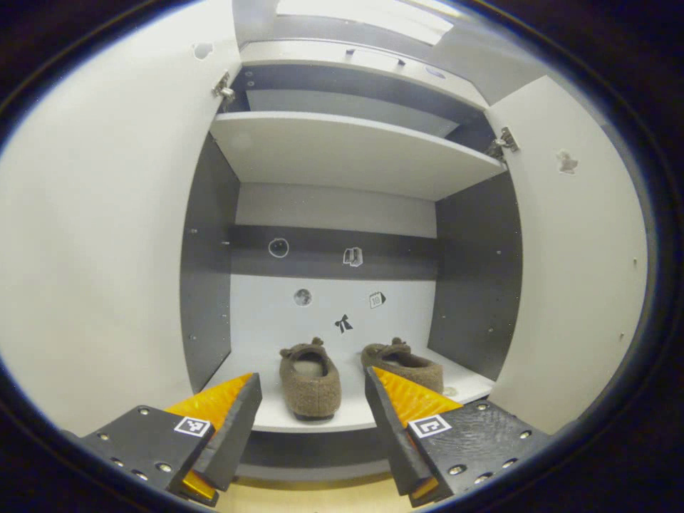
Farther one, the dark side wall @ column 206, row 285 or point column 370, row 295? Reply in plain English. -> I think point column 370, row 295.
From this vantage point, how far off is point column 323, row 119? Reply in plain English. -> I'd estimate 27.2 centimetres.
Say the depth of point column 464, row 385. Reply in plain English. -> 33.6 centimetres from the camera.
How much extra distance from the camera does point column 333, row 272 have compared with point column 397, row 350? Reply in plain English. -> Around 14.8 centimetres, I think.
